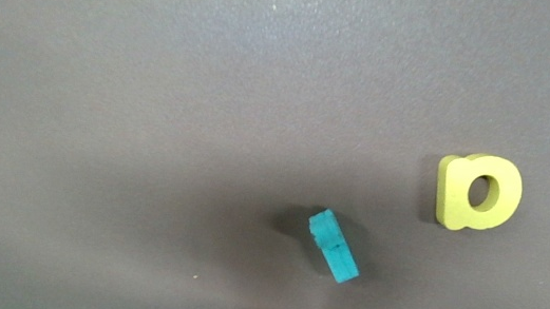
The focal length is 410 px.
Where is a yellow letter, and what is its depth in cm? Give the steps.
Location: (458, 172)
Endpoints: (437, 191), (522, 191)
Apparent size = 522 - 437 = 85 px
True size ≈ 2.6 cm
Distance = focal length · true size / apparent size = 410 · 2.6 / 85 = 12.5 cm
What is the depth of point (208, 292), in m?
0.147
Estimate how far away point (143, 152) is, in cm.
13.3
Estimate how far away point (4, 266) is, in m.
0.144
